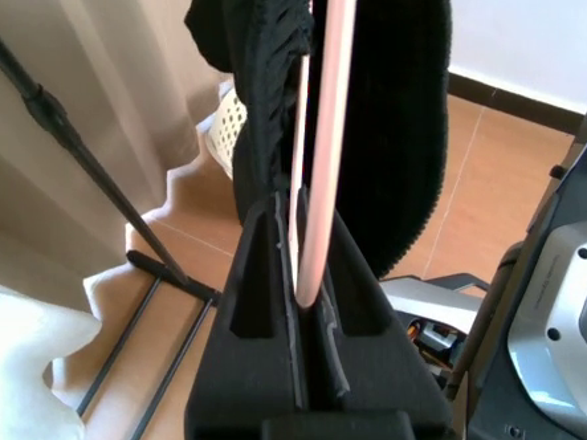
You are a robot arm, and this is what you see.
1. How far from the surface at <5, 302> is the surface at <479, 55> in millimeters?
1471 millimetres
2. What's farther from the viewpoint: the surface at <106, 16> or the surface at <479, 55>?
the surface at <479, 55>
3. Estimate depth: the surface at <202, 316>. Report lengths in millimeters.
1215 millimetres
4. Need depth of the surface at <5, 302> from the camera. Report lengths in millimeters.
589 millimetres
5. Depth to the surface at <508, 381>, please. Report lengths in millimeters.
291 millimetres
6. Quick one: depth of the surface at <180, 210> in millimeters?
1373 millimetres
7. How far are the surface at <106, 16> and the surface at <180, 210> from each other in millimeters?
724 millimetres
